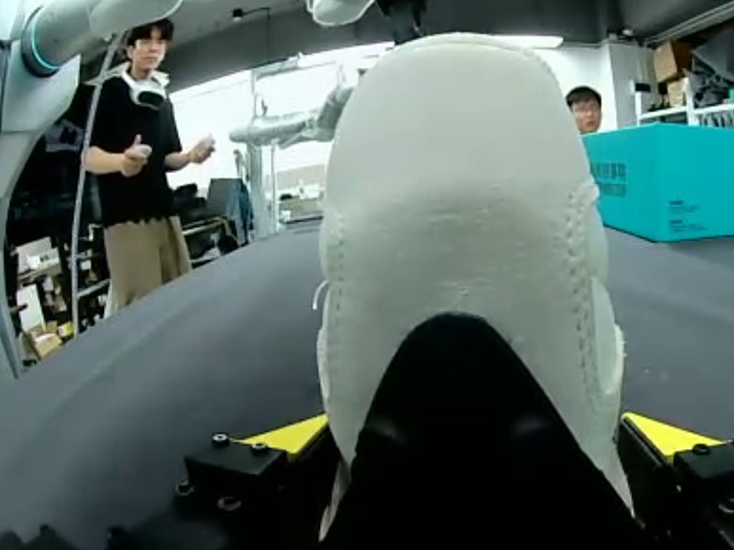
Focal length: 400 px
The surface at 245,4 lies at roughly 14 feet from the camera.
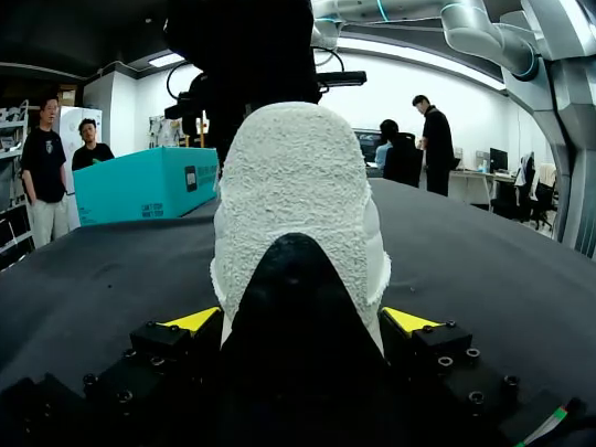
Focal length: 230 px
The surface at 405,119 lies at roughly 10 feet from the camera.
